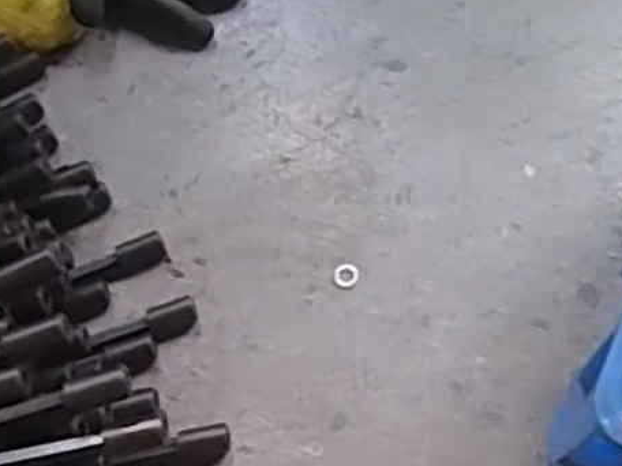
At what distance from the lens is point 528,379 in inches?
20.68

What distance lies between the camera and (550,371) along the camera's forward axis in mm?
526

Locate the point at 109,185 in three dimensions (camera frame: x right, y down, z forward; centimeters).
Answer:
(-13.9, -3.4, 60.7)

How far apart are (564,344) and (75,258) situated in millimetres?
333

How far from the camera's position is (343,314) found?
0.556m

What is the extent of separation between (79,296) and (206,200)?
107 mm

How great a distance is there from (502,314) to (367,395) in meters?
0.105

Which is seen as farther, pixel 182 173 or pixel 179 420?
pixel 182 173

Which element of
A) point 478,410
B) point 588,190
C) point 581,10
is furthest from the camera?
point 581,10

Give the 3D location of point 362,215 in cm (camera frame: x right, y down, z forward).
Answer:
(3.9, -1.2, 58.3)

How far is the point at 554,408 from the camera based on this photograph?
516 mm

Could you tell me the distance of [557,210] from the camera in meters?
0.574

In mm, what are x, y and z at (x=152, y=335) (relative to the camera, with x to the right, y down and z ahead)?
(-99, 66, 551)

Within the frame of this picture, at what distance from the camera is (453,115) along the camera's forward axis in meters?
0.611

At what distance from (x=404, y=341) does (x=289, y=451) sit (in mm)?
100

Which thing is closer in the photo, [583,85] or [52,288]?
[52,288]

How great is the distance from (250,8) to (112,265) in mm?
238

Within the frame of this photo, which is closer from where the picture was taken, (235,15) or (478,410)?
(478,410)

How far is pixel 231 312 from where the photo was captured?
56.5 centimetres

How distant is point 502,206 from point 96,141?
0.302 m

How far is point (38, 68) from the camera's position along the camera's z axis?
2.118 ft

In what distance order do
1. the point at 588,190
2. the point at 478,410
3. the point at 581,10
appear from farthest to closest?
the point at 581,10, the point at 588,190, the point at 478,410

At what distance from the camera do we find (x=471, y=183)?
0.585 metres
